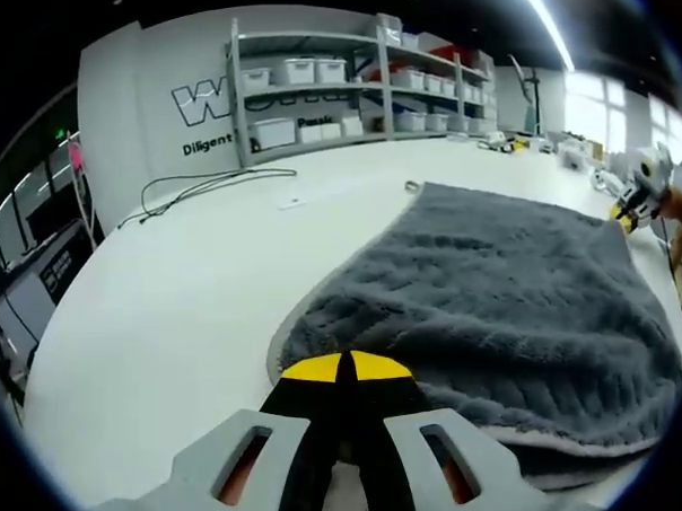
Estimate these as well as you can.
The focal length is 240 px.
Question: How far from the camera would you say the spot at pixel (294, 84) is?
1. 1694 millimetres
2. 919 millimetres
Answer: 1.

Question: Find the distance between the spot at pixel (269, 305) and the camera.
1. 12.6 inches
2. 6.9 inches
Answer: 2.

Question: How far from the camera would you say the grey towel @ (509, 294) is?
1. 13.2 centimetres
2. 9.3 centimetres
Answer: 1.

